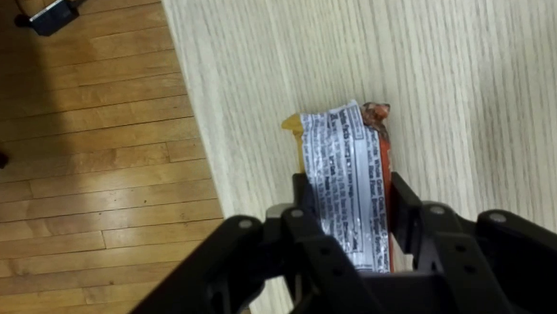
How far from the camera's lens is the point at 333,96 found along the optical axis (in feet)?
0.602

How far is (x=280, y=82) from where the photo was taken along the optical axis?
184 millimetres

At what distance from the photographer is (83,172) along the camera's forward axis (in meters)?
0.986

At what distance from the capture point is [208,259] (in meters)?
0.101

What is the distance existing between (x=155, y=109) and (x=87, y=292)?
24.14 inches

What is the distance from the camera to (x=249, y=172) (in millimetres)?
196

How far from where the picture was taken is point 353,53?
0.178 m

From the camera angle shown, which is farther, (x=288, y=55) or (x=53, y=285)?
(x=53, y=285)

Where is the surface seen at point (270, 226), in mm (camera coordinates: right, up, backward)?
(-3, -25, -127)

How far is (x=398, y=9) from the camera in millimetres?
172

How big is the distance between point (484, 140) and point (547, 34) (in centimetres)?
5.8

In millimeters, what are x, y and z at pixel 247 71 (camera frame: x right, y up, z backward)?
(-17, 45, -185)

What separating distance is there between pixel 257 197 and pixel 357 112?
7.5 centimetres

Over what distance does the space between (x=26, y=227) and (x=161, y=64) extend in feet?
2.108

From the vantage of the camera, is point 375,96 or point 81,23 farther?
point 81,23

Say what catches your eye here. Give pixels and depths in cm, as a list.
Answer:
- wrapped snack bar (347, 166): 15.4 cm
- table (428, 61): 17.6 cm

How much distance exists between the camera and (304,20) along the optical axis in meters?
0.177

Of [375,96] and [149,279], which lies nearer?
[375,96]
